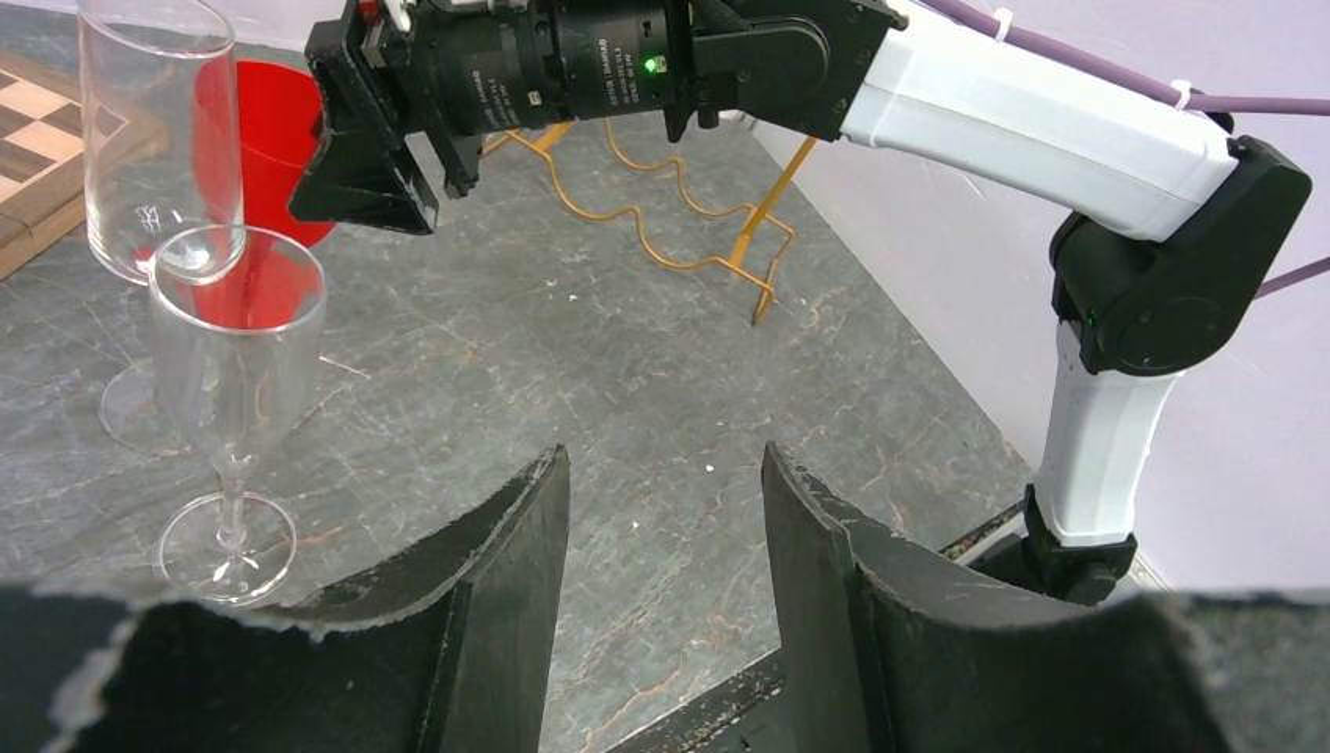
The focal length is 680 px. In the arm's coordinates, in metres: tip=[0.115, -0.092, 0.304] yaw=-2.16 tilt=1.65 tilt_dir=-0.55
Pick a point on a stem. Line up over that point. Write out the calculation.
Stem: pixel (232, 534)
Spot straight below the gripper: below the picture
Offset right in the picture ~ -0.126 m
Offset up in the picture ~ 0.109 m
Picture right, in the arm's axes = (cos(yaw), sin(yaw)) = (cos(-2.16), sin(-2.16)) = (-0.556, -0.831)
Picture up, in the arm's axes = (-sin(yaw), cos(yaw)) = (0.831, -0.556)
Move = offset right * picture right + offset up * picture up = -0.126 * (-0.556, -0.831) + 0.109 * (0.831, -0.556) = (0.161, 0.044) m
Target = tip + move = (0.115, -0.092) + (0.161, 0.044) = (0.276, -0.048) m
Distance to move = sqrt(0.161**2 + 0.044**2) = 0.167 m
Already lined up (within 0.02 m)? 0.167 >= 0.02, so no
